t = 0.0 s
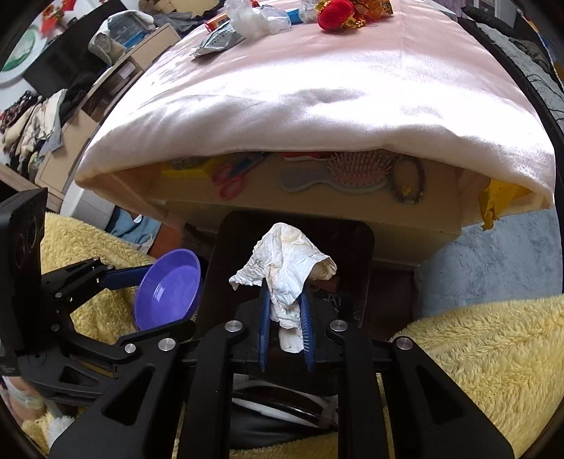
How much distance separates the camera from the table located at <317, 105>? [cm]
~9.2 cm
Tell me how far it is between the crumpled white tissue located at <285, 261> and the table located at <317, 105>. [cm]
~8.1 cm
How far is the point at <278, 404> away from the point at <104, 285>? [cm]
~25.2 cm
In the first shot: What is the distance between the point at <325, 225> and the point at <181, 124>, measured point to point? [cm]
~17.6 cm
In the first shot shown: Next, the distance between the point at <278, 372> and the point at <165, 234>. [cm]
~59.2 cm
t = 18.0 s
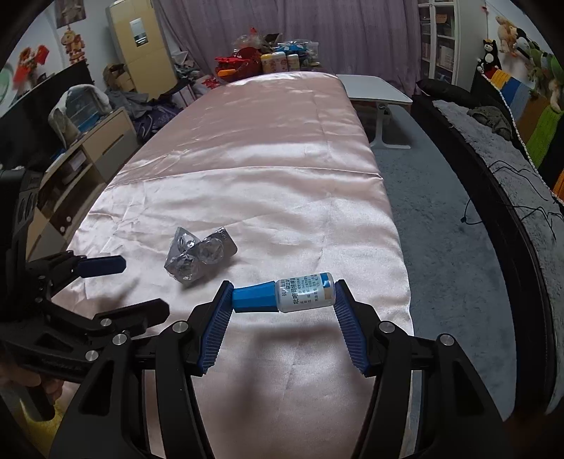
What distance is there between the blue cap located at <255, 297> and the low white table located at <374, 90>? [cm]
~114.6 cm
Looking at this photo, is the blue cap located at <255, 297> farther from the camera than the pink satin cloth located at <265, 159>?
No
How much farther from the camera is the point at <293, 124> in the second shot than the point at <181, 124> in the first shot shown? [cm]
22.5 cm
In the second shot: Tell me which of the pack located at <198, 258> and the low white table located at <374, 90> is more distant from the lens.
The low white table
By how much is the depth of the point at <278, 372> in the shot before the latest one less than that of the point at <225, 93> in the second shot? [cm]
42.6 cm
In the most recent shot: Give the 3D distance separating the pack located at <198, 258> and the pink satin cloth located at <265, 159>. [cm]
~17.8 cm
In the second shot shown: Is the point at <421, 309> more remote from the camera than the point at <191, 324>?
Yes
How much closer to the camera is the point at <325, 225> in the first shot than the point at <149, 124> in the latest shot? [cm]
112.6 cm
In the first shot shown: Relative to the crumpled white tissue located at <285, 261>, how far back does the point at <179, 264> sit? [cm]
~5.7 cm
